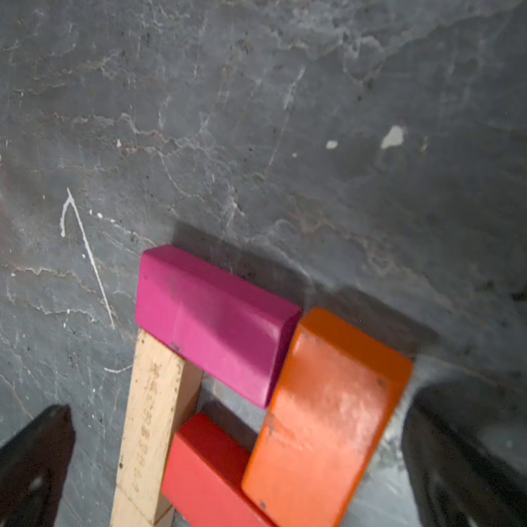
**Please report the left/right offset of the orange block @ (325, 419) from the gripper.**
right by 2.1 cm

